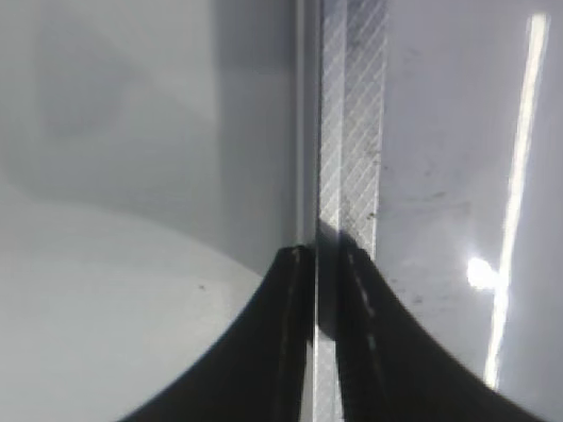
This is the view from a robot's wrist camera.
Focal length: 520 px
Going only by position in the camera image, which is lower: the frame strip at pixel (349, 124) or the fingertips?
The fingertips.
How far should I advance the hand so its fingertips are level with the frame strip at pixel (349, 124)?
0.7cm.
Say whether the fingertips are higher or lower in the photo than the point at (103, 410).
Higher.
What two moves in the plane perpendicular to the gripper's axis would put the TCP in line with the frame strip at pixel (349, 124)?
0.5cm to the right, 4.1cm up.
